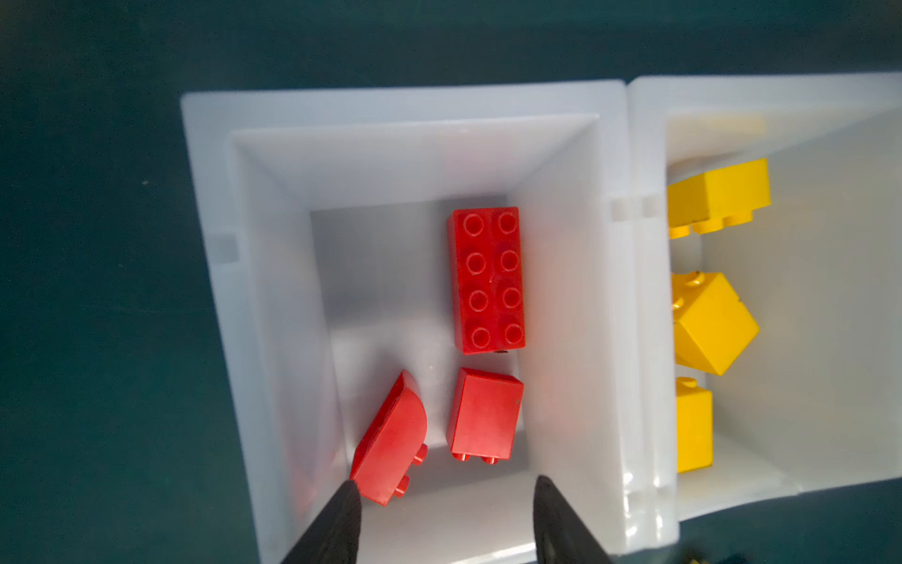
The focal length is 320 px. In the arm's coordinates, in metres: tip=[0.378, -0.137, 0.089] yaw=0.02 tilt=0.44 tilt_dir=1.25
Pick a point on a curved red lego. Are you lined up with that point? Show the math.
Curved red lego: at (390, 444)
Going straight down, the gripper lands at: (424, 415)
Error right in the image ≈ -0.015 m
Error up in the image ≈ -0.011 m
Image right, in the arm's axes = (cos(yaw), sin(yaw)) = (cos(0.02), sin(0.02)) = (1.000, 0.020)
Image up, in the arm's axes = (-sin(yaw), cos(yaw)) = (-0.020, 1.000)
Move = error right × image right + error up × image up = -0.015 × (1.000, 0.020) + (-0.011) × (-0.020, 1.000) = (-0.015, -0.011) m
Target = tip + move = (0.378, -0.137) + (-0.015, -0.011) = (0.363, -0.148) m
Length of the move = √((-0.015)² + (-0.011)²) = 0.019 m
Lined up (within 0.02 m)? 0.019 < 0.02, so yes
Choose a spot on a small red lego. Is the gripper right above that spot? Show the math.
Small red lego: at (483, 415)
Going straight down, the gripper lands at: (424, 415)
Error right in the image ≈ 0.031 m
Error up in the image ≈ -0.006 m
Image right, in the arm's axes = (cos(yaw), sin(yaw)) = (cos(0.02), sin(0.02)) = (1.000, 0.020)
Image up, in the arm's axes = (-sin(yaw), cos(yaw)) = (-0.020, 1.000)
Move = error right × image right + error up × image up = 0.031 × (1.000, 0.020) + (-0.006) × (-0.020, 1.000) = (0.031, -0.005) m
Target = tip + move = (0.378, -0.137) + (0.031, -0.005) = (0.409, -0.142) m
Length of the move = √(0.031² + (-0.005)²) = 0.031 m
Lined up (within 0.02 m)? 0.031 ≥ 0.02, so no
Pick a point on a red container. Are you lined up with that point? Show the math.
Red container: at (400, 102)
Going straight down, the gripper lands at: (424, 415)
Error right in the image ≈ -0.011 m
Error up in the image ≈ 0.103 m
Image right, in the arm's axes = (cos(yaw), sin(yaw)) = (cos(0.02), sin(0.02)) = (1.000, 0.020)
Image up, in the arm's axes = (-sin(yaw), cos(yaw)) = (-0.020, 1.000)
Move = error right × image right + error up × image up = -0.011 × (1.000, 0.020) + 0.103 × (-0.020, 1.000) = (-0.013, 0.103) m
Target = tip + move = (0.378, -0.137) + (-0.013, 0.103) = (0.365, -0.034) m
Length of the move = √((-0.013)² + 0.103²) = 0.104 m
Lined up (within 0.02 m)? 0.104 ≥ 0.02, so no
